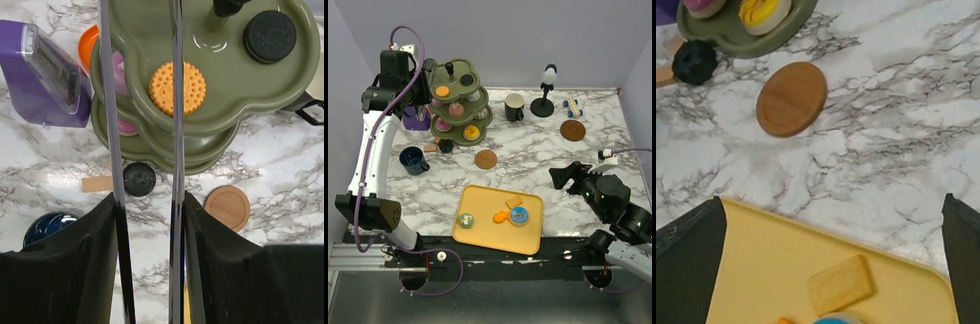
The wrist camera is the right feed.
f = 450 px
Edge to edge, how wide is the biscuit located at (841,284) in cm? Just the number. 3.6
